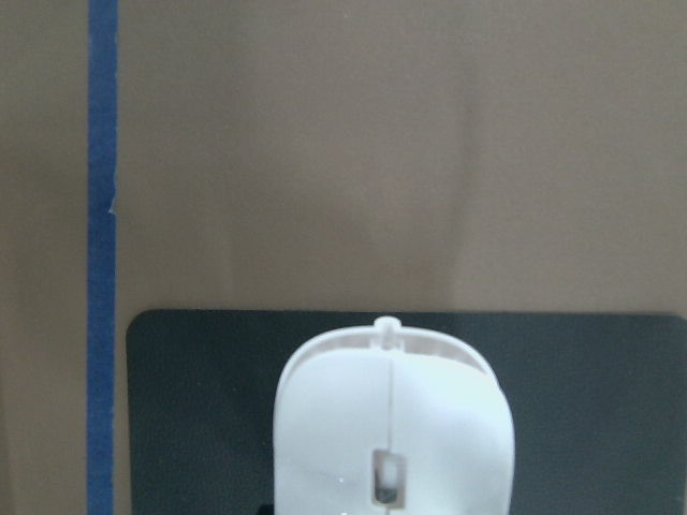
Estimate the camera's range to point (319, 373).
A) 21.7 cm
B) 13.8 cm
B
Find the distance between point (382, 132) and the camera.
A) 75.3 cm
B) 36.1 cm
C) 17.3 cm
C
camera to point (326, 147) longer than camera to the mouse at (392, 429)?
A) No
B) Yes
B
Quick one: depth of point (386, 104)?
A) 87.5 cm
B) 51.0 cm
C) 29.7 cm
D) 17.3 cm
D
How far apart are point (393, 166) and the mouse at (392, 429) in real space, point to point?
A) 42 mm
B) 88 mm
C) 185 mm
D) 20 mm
B
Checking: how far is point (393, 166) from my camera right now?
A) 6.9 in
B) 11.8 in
A
